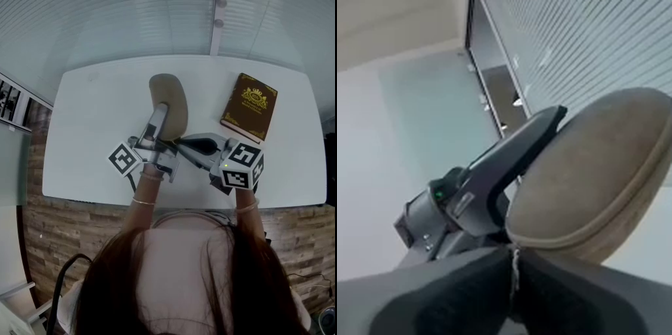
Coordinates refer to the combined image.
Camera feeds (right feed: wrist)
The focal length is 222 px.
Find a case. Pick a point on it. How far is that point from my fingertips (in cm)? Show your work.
Where the fingertips would meet: at (500, 240), depth: about 10.7 cm
Case: at (597, 176), depth: about 11.0 cm
Forward = object depth - fingertip depth = 11.0 - 10.7 = 0.3 cm
Right of the fingertips: about 5.0 cm
Down from the fingertips: about -3.2 cm
Distance = sqrt(forward^2 + right^2 + down^2) = sqrt(0.3^2 + 5.0^2 + (-3.2)^2) = 5.9 cm
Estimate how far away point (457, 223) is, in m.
0.155
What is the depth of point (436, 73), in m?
2.037
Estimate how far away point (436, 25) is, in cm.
228.1
